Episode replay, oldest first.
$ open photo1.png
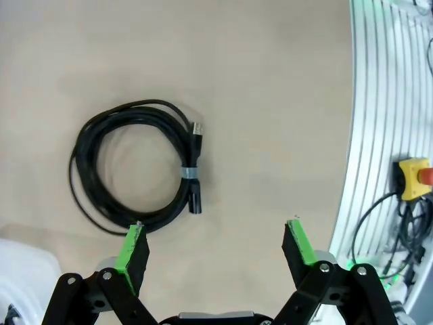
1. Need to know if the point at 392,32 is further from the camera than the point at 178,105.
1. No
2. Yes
2.
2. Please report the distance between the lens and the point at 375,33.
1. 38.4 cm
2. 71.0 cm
1.
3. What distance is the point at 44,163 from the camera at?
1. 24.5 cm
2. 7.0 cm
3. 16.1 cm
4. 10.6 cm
1.
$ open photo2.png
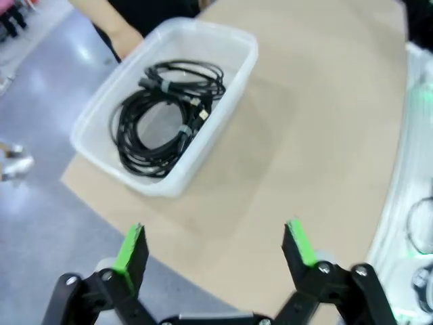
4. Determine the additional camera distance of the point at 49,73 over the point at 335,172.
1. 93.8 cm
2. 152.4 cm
2.
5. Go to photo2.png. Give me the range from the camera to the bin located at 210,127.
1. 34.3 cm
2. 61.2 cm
1.
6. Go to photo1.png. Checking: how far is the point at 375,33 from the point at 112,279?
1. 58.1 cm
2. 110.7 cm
1.
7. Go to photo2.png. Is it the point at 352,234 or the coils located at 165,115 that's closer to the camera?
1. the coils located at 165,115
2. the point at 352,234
2.
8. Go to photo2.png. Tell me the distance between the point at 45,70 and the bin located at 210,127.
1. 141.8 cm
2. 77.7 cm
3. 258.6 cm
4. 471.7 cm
3.
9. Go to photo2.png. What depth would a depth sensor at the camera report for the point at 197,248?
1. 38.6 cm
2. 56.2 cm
1.
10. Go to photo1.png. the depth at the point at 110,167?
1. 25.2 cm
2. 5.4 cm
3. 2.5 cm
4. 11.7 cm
1.
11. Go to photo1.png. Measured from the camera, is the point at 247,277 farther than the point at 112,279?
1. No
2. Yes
2.
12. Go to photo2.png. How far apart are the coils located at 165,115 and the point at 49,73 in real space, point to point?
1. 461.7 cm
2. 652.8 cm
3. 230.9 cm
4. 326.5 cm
3.
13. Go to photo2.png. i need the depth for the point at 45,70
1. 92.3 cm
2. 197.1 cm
2.
